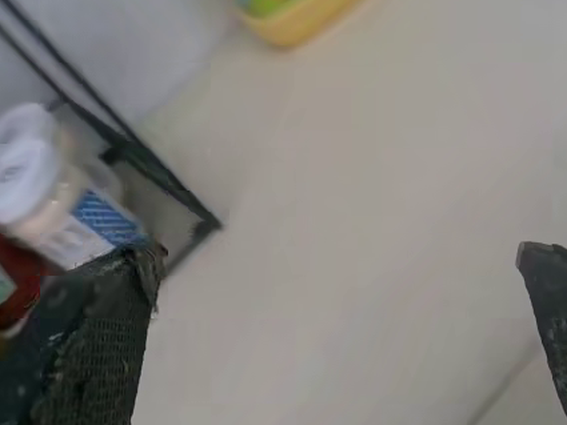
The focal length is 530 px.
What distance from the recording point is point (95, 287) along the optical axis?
0.076 meters

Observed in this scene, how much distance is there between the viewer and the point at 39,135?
0.348 metres

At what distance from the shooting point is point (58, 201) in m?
0.310

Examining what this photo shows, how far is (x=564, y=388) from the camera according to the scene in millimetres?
84

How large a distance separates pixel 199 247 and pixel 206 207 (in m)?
0.035

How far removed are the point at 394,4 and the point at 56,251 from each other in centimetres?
32.7

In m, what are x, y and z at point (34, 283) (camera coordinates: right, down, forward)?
(-0.165, 0.047, 0.350)

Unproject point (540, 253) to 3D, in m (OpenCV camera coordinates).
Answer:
(0.047, 0.008, 0.095)

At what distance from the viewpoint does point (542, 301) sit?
9.3 cm

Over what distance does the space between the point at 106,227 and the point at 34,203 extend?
0.044 metres

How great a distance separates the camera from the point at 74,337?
2.62 inches

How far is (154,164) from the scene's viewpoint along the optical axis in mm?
367

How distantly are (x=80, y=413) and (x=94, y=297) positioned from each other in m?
0.016

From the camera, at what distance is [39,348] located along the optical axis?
2.54 inches

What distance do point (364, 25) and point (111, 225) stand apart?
26.5cm

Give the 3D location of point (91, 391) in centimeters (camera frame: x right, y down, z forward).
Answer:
(-2.6, 2.4, 7.0)

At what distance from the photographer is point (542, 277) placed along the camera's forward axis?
93mm

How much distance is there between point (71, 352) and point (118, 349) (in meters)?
0.015
